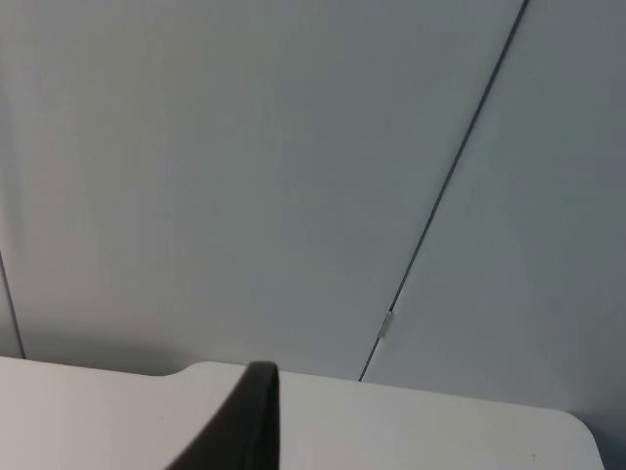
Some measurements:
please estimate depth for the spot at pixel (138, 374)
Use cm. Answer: About 74.8 centimetres.
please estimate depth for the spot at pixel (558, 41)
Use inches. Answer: Approximately 16.9 inches.
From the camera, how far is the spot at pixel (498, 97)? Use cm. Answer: I'd estimate 46.2 centimetres.
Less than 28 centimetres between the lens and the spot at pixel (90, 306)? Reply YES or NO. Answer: NO.
